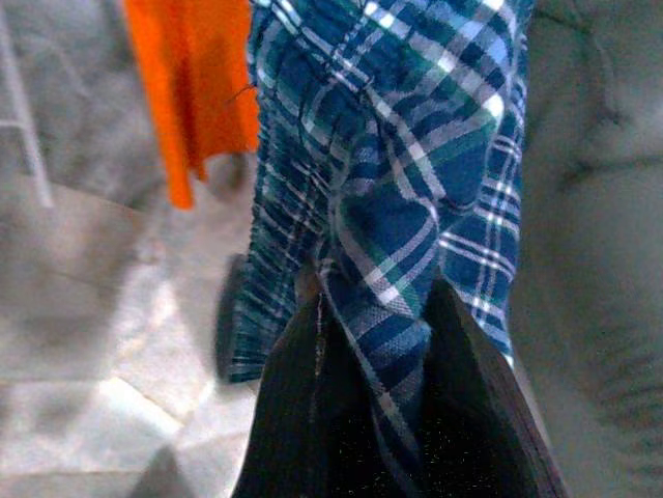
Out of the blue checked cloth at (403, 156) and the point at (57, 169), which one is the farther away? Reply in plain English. In terms of distance to the camera, between the blue checked cloth at (403, 156) and the point at (57, 169) the larger belongs to the point at (57, 169).
